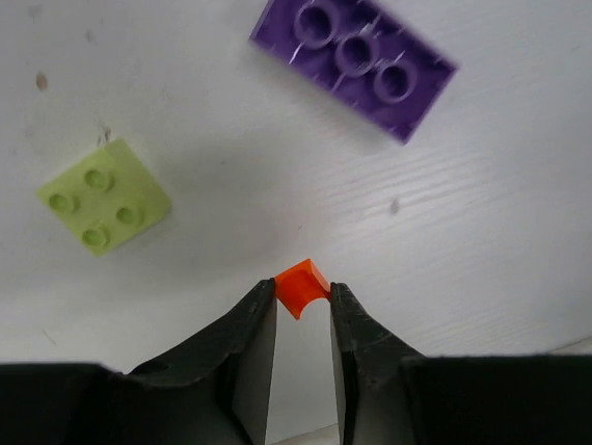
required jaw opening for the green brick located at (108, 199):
0.035 m
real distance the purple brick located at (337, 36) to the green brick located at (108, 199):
0.097 m
